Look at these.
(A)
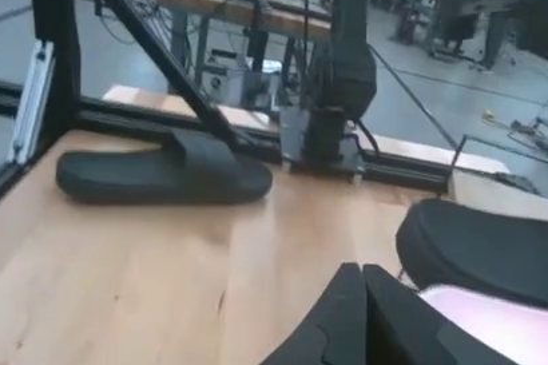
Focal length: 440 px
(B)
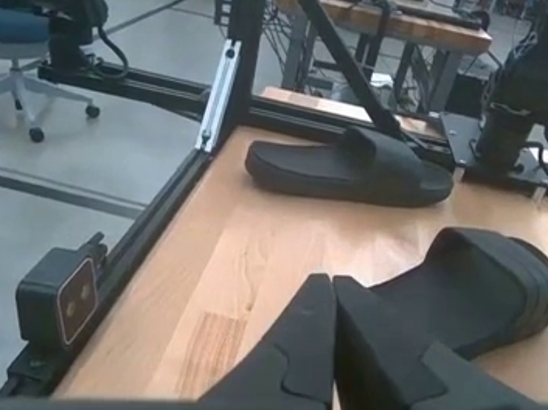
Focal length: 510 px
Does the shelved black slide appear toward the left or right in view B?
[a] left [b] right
b
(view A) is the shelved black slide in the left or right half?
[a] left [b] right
a
